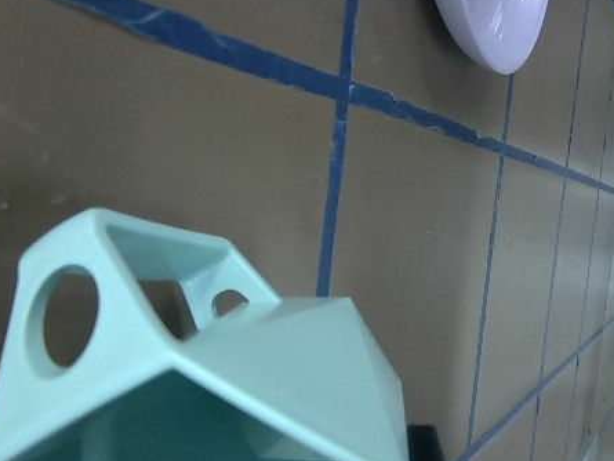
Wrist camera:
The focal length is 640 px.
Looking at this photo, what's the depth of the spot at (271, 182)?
0.246 metres

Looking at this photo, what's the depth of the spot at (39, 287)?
0.155 metres

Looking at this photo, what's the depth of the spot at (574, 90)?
0.648 metres

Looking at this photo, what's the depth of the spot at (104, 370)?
0.129 metres

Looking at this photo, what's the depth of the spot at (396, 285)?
0.350 metres

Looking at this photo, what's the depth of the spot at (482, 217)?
0.456 metres

